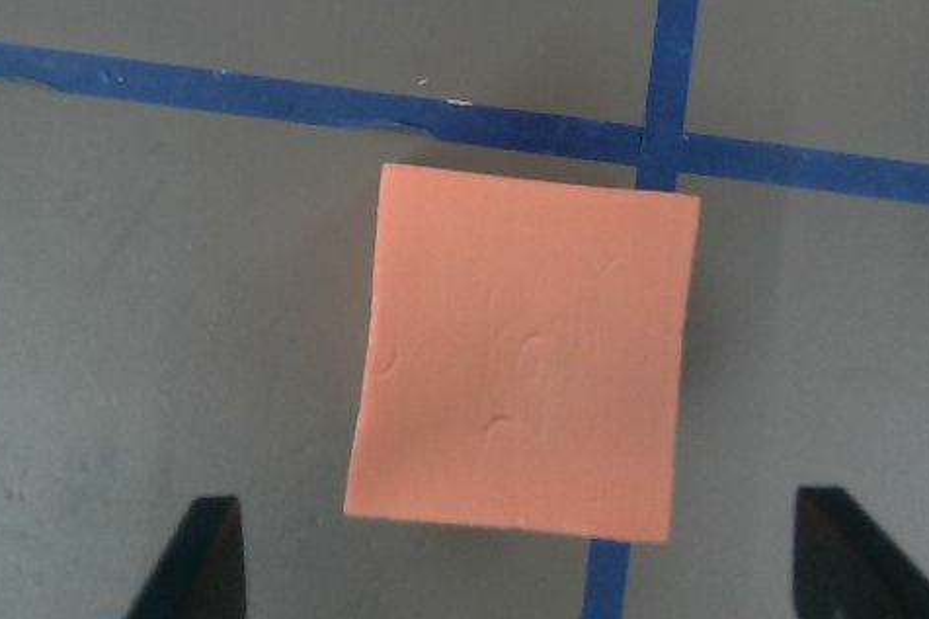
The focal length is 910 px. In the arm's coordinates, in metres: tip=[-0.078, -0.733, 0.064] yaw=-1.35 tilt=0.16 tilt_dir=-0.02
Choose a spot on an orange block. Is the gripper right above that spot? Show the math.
Orange block: pixel (524, 350)
Going straight down, the gripper lands at: (512, 513)
Offset right in the image ≈ 0.002 m
Offset up in the image ≈ 0.029 m
Image right, in the arm's axes = (cos(yaw), sin(yaw)) = (cos(-1.35), sin(-1.35)) = (0.219, -0.976)
Image up, in the arm's axes = (-sin(yaw), cos(yaw)) = (0.976, 0.219)
Move = offset right × image right + offset up × image up = 0.002 × (0.219, -0.976) + 0.029 × (0.976, 0.219) = (0.029, 0.004) m
New position = tip + move = (-0.078, -0.733) + (0.029, 0.004) = (-0.049, -0.729) m
Distance to move = √(0.029² + 0.004²) = 0.029 m
Lined up (within 0.02 m)? 0.029 ≥ 0.02, so no
